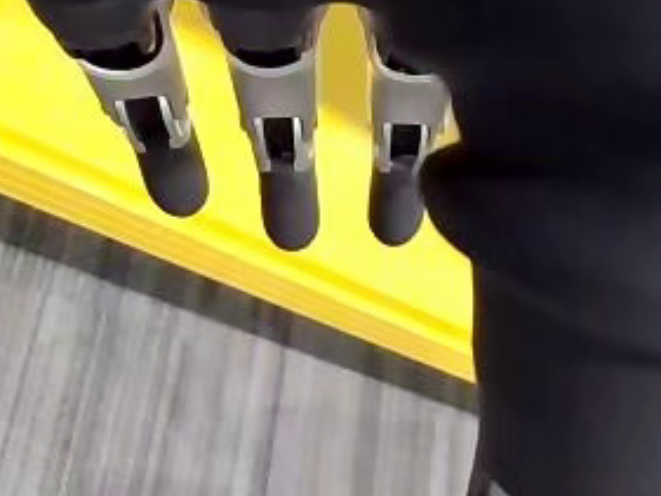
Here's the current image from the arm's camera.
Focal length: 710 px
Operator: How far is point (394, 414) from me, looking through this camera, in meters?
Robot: Approximately 0.766 m.
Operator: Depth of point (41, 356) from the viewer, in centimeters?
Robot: Somewhere near 59.5 cm.
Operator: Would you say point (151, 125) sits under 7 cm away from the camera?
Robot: No
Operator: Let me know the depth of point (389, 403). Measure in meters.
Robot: It's about 0.766 m away.
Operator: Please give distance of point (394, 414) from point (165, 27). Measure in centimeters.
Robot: roughly 68.1 cm
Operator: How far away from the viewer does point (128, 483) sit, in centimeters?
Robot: 59.6 cm, roughly.
